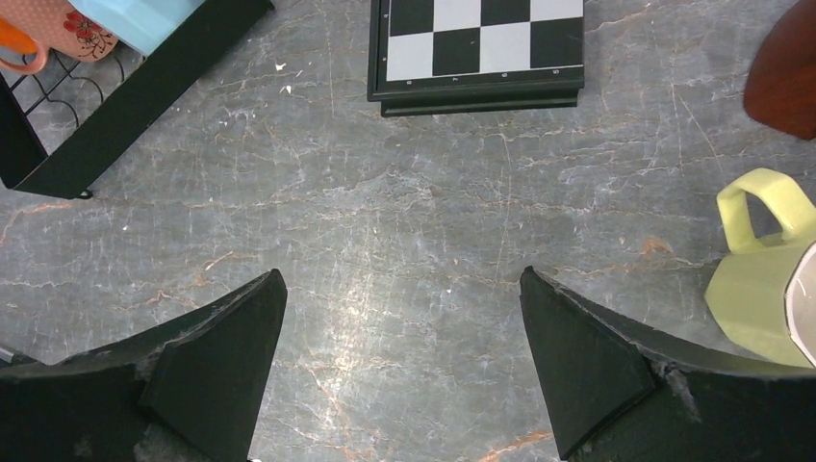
Query: In top-left-origin pixel coordinates, is the y of the glossy orange mug at (49, 24) minus the y of the yellow-green mug at (760, 293) positive or negative?
Result: negative
Query: Sweeping your gaze up the frame from its lower edge, which would you notice first, the glossy orange mug at (49, 24) or the yellow-green mug at (760, 293)?
Result: the yellow-green mug
Query: If the gripper's shell got scuffed by the glossy orange mug at (49, 24), which side, left or right in the camera's view, would the scuff least likely be on?
Result: right
Query: Fill the blank with right or left so the sentence is correct for the camera view: 'The gripper is not to the ___ of the yellow-green mug at (760, 293).'
Result: right
Query: From the camera's perspective, should a hand pushing the yellow-green mug at (760, 293) sideways away from the gripper start on its right or left side?
Result: left
Query: In the camera image, if the gripper moves a little to the left, is it moving away from or toward the glossy orange mug at (49, 24)?
Result: toward
